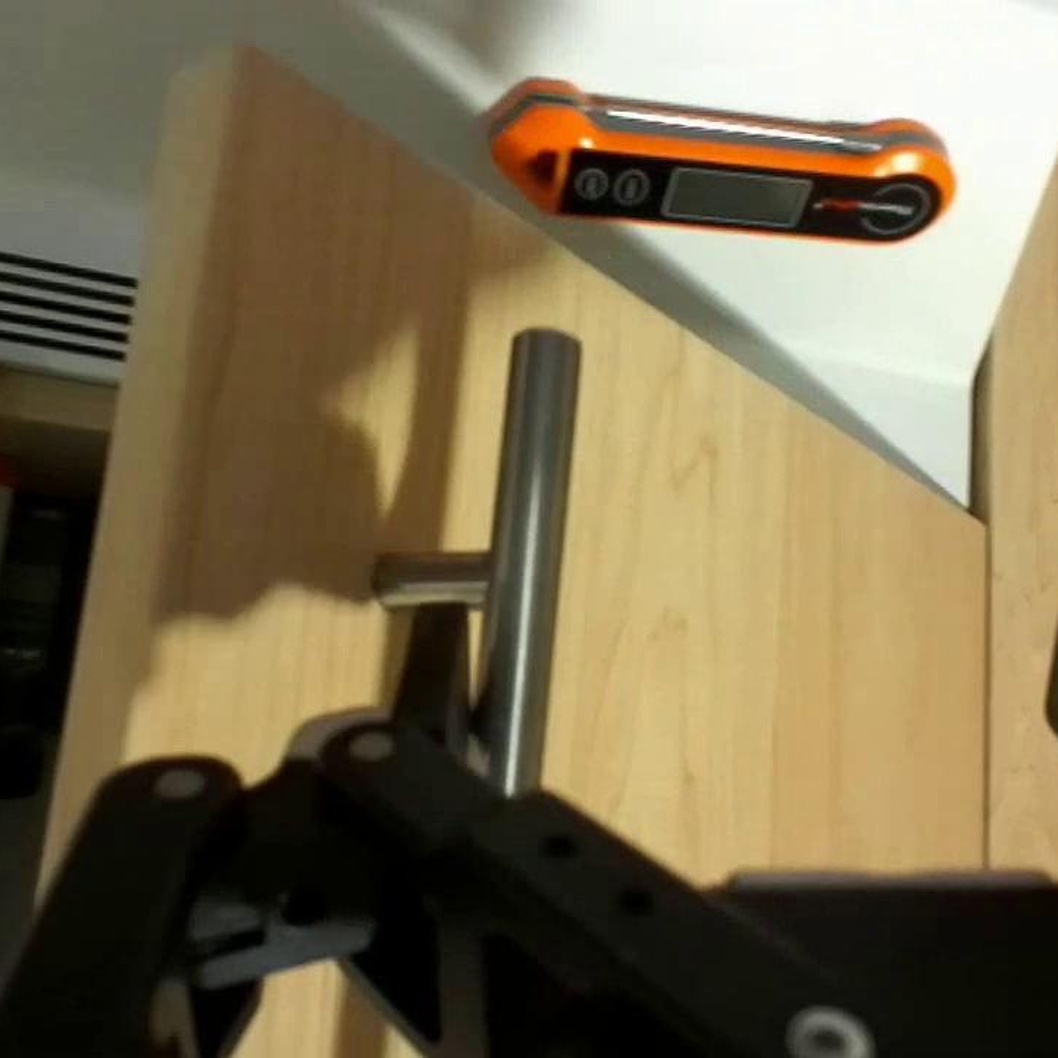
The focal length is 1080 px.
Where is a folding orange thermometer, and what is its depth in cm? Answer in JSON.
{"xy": [610, 159], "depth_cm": 34.1}
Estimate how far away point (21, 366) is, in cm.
35.6
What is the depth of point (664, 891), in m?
0.086
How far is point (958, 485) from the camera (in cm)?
47.2
